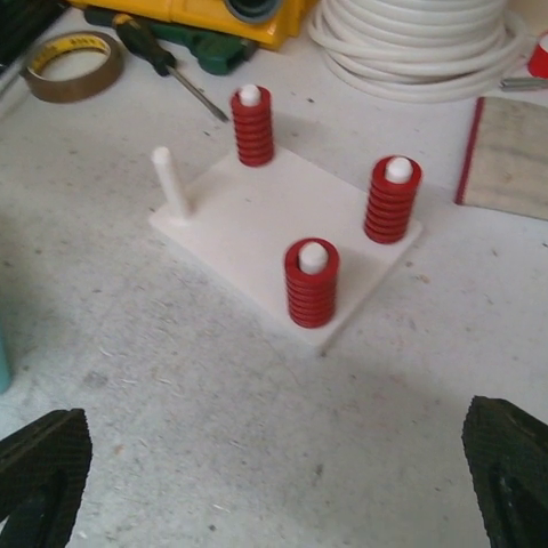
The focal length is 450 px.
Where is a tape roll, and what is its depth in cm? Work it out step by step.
Location: (78, 88)
Edges: (25, 80), (121, 53)
Size in pixels = √((121 − 25)² + (80 − 53)²) = 100 px
Actual size ≈ 9.7 cm
Distance from the camera = focal length × actual size ÷ size in pixels = 450 × 9.7 ÷ 100 = 43.6 cm
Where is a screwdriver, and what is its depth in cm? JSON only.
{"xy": [134, 33], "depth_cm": 44.4}
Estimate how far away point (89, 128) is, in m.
0.406
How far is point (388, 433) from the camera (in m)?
0.245
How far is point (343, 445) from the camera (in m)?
0.243
